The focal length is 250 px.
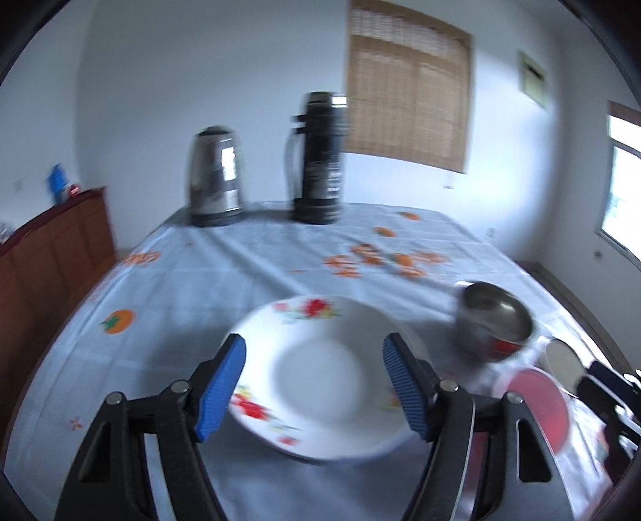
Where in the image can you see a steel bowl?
(492, 317)

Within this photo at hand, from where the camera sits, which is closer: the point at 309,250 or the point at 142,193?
the point at 309,250

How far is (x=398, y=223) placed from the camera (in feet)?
2.163

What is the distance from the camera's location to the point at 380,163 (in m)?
1.753

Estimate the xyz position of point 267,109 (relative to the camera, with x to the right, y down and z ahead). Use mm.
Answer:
(-327, -1186, 1458)

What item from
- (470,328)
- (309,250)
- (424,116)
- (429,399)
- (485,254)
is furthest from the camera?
(424,116)

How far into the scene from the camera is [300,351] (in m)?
0.243

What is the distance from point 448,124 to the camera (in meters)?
1.563

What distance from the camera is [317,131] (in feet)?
1.589

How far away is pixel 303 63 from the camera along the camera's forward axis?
1282 mm

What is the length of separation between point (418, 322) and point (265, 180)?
5.601ft

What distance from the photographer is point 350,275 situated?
39.5 centimetres

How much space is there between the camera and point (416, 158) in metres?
1.730

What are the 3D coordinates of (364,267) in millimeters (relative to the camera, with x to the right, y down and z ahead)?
(89, -12, 422)

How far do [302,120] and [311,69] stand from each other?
4.576 feet

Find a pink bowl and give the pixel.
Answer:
[537, 405]

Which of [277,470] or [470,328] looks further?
[470,328]

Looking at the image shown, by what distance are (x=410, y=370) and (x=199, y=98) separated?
6.720 ft

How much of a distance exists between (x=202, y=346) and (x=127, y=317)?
5.40 inches
